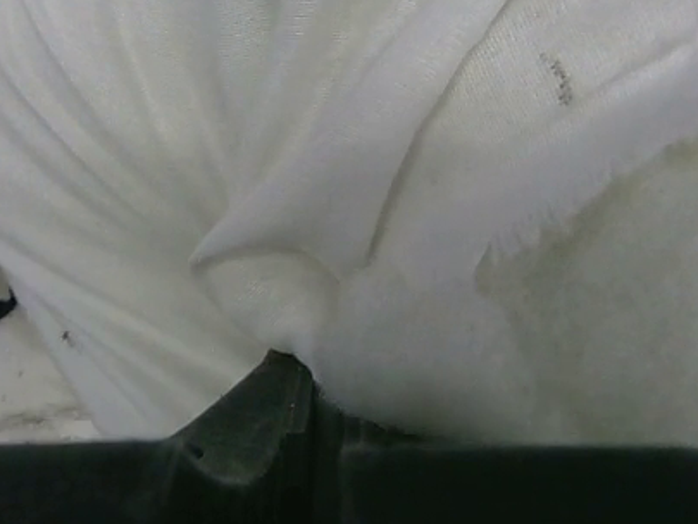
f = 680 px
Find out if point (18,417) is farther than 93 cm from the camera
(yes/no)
No
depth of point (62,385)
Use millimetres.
About 488 mm
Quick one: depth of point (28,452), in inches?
About 1.4 in
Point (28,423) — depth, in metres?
About 0.491 m
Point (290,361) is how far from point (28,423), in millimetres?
About 452 mm
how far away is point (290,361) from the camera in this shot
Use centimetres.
About 10.9 cm
